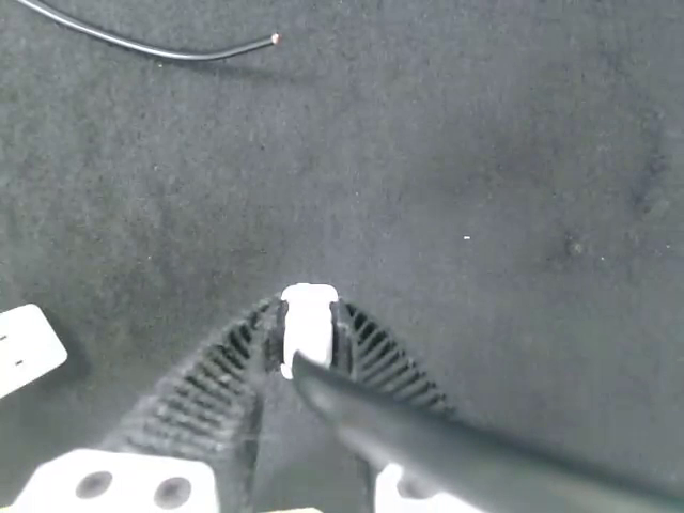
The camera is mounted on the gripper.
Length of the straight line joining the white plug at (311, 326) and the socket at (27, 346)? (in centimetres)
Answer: 15.5
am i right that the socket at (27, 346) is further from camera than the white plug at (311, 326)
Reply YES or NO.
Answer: YES
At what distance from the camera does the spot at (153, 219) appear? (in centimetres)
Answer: 21.2
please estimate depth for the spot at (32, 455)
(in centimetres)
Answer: 21.8
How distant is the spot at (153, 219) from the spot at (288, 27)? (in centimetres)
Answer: 10.1
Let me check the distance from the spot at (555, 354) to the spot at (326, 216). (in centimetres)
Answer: 12.3
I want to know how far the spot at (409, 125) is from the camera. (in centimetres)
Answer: 21.3
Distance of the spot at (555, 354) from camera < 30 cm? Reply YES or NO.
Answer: YES
